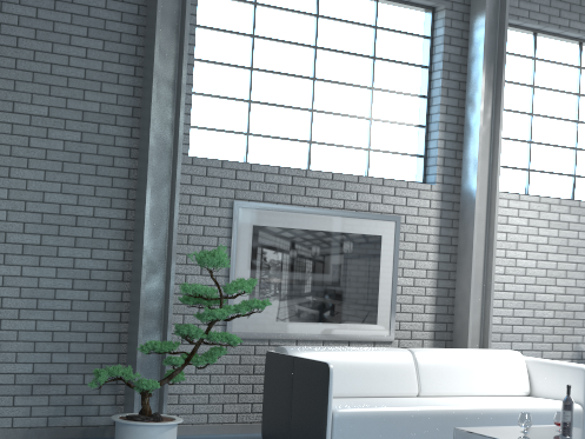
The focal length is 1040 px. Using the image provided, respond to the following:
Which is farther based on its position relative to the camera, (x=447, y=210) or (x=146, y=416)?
(x=447, y=210)

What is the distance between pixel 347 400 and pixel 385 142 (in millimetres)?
2505

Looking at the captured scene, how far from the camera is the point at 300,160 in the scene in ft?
26.9

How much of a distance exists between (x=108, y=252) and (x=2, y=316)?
33.0 inches

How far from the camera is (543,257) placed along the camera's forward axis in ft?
30.0

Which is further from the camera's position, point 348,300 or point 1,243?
point 348,300

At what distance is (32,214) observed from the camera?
22.9ft

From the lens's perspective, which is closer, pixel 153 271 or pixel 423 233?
pixel 153 271

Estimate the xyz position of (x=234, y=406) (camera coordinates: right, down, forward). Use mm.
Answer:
(-426, 1385, 7673)

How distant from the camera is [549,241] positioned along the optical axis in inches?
361

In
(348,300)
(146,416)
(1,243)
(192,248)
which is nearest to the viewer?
(146,416)

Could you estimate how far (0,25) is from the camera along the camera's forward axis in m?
6.92

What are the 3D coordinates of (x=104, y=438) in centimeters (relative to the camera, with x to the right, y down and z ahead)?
(-130, 151, 715)

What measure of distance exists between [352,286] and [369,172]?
0.98 m

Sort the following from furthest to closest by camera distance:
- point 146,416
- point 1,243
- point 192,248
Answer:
1. point 192,248
2. point 1,243
3. point 146,416

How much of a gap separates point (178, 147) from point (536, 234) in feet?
11.6

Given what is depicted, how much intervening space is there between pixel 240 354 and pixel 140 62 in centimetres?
223

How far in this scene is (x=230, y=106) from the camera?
7929mm

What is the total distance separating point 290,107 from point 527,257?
8.36ft

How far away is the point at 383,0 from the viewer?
857 cm

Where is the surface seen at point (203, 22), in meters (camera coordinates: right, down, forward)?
(-0.66, -1.46, 7.83)

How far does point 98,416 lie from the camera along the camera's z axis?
7.17m

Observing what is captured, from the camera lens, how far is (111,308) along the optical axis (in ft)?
23.7
